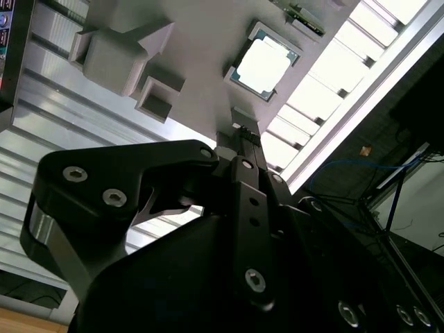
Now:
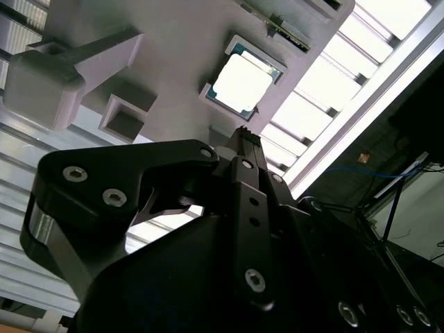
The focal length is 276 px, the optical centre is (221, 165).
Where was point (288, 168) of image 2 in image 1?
[302, 146]
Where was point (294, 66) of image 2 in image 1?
[309, 50]
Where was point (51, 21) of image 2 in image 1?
[92, 12]
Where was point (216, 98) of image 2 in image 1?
[239, 80]
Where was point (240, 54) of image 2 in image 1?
[262, 39]
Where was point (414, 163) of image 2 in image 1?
[415, 153]
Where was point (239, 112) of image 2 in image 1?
[260, 93]
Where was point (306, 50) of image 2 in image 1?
[321, 34]
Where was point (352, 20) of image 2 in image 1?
[362, 7]
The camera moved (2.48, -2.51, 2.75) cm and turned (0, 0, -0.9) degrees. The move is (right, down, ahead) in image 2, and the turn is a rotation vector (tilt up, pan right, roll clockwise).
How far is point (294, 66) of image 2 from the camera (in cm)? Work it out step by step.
Match in image 1: (309, 50)
Lens distortion: small
With the camera's turn undone = (309, 50) rotated by (0, 0, 0.9) degrees = (311, 51)
Parallax in x = 311 - 294 = 17 px
Pixels from centre = 311 - 221 = 90 px
Depth = (focal length × move right - pixels from centre × move ahead) / parallax = (276 × 2.48 - 90 × 2.75) / 17 = (684.48 - 247.5) / 17 = 436.98 / 17 = 25.7 cm
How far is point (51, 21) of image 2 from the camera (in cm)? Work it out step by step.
Match in image 1: (92, 12)
Lens distortion: small
With the camera's turn undone = (92, 12) rotated by (0, 0, 0.9) degrees = (94, 10)
Parallax in x = 94 - 51 = 43 px
Pixels from centre = 94 - 221 = -127 px
Depth = (focal length × move right - pixels from centre × move ahead) / parallax = (276 × 2.48 - (-127) × 2.75) / 43 = (684.48 - (-349.25)) / 43 = 1033.73 / 43 = 24.0 cm
